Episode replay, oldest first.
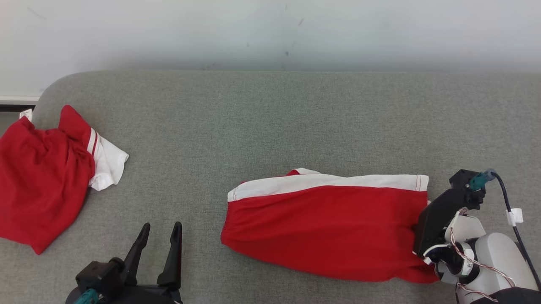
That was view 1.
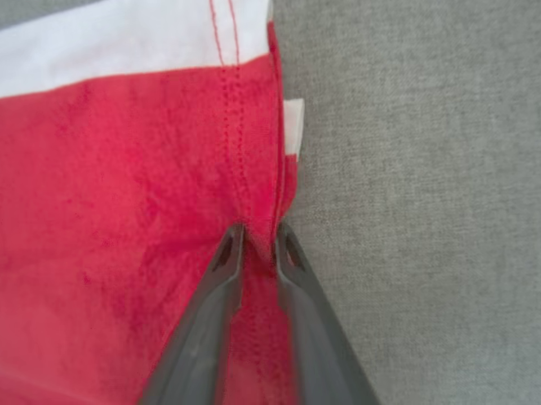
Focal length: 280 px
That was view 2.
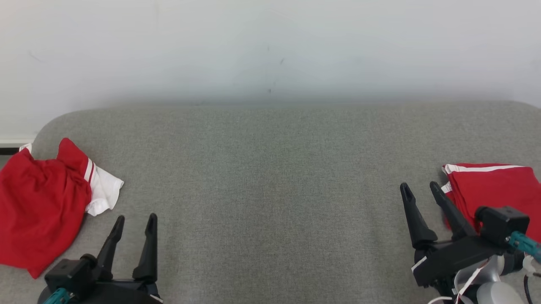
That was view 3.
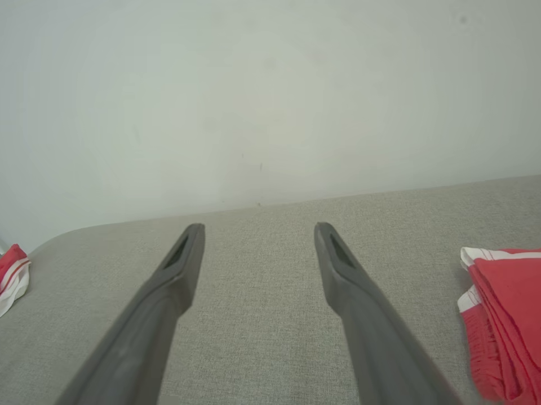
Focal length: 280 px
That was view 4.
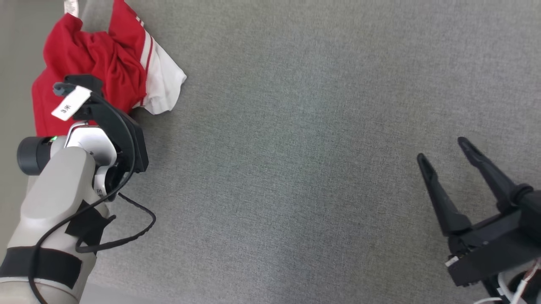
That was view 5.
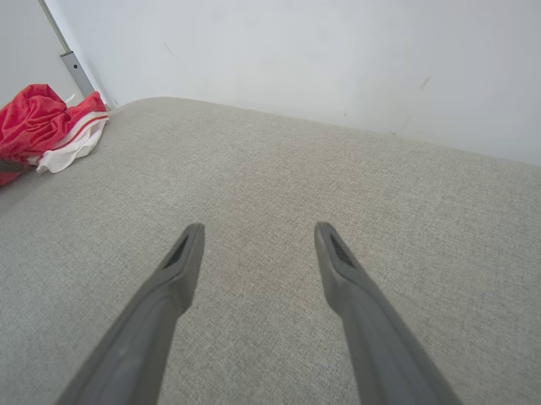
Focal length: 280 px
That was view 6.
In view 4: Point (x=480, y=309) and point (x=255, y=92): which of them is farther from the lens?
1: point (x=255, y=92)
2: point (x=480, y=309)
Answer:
1
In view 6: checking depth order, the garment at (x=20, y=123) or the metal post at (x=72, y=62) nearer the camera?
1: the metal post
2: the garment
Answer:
2
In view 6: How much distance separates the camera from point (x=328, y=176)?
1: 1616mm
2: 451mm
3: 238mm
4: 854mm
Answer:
3
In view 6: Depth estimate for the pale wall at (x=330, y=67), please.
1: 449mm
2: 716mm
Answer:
1
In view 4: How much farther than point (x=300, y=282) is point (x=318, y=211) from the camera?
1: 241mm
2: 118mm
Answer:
2
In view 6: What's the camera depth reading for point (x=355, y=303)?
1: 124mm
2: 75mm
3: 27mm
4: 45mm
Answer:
2
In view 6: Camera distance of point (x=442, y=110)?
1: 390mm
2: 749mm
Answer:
1
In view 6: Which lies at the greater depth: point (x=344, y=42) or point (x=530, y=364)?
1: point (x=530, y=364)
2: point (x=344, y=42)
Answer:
2
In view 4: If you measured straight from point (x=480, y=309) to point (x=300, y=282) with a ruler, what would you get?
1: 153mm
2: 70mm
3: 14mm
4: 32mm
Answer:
1
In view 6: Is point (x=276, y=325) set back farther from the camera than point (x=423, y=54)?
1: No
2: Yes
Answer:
1
